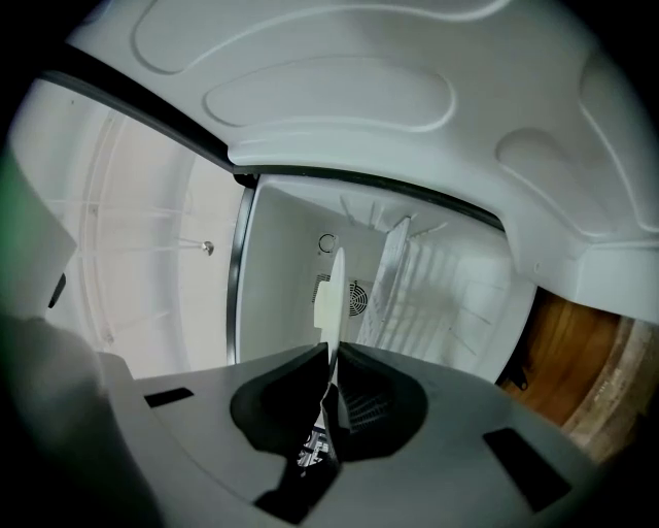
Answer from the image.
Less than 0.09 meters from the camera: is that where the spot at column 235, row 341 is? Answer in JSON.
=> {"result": false}
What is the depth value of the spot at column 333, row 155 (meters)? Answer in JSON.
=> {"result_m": 0.102}
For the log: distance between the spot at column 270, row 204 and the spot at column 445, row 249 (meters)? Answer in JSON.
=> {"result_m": 0.367}
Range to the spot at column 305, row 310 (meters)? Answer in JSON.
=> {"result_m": 0.405}
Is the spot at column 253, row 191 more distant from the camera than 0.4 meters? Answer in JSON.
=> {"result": false}
